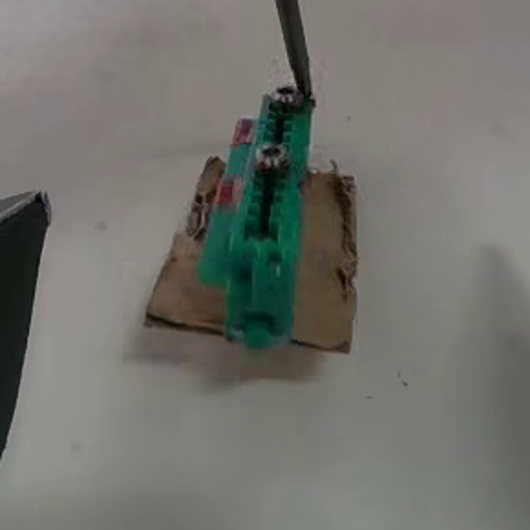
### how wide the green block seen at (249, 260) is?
1.3 cm

